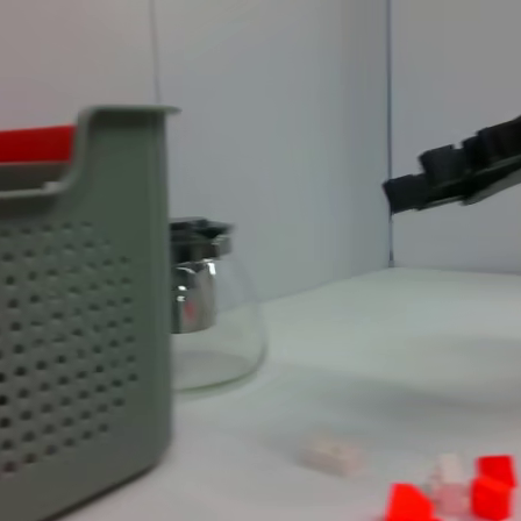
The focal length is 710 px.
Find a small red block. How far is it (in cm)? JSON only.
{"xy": [490, 494], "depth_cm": 32.4}
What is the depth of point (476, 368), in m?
0.539
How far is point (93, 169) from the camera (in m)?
0.333
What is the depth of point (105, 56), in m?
0.635
